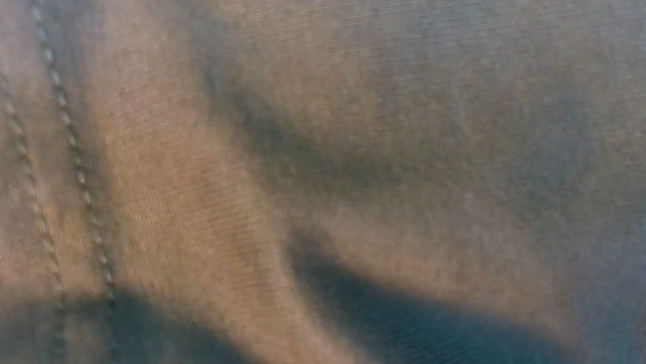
Pixel (488, 59) has a depth from the camera of 9.7 centimetres.
Pixel (382, 121) sits 9.8 centimetres from the camera.
From the lens, pixel (351, 44) is about 9.8 centimetres away.
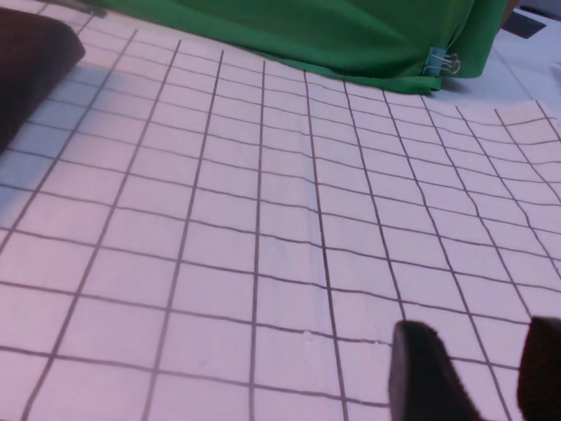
Pixel (20, 321) has a depth from the camera of 24.3 centimetres.
Pixel (194, 149) sits 38.7 centimetres from the camera.
From the lens, pixel (486, 241) is about 38.8 centimetres away.
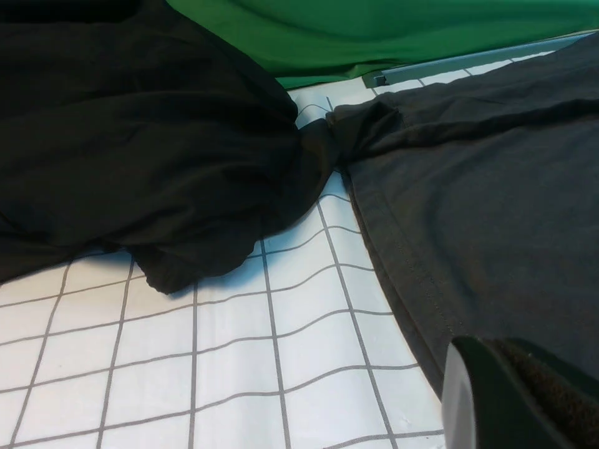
Pixel (292, 202) has a depth from the camera of 40.7 centimetres.
Pixel (360, 433) sits 26.2 centimetres from the camera.
From the lens, pixel (29, 205) is about 37.1 centimetres away.
